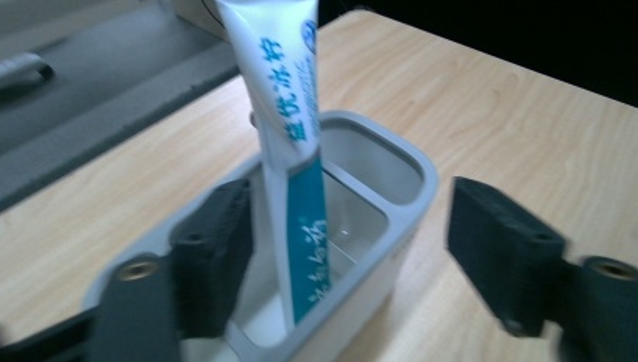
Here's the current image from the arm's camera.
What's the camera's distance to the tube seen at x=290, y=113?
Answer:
12.4 centimetres
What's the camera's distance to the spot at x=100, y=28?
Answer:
165.5 centimetres
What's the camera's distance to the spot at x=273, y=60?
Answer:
12.5 centimetres
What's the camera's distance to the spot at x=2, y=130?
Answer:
120.1 centimetres
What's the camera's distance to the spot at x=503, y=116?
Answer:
34.5 centimetres
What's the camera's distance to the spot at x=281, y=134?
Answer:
12.6 centimetres
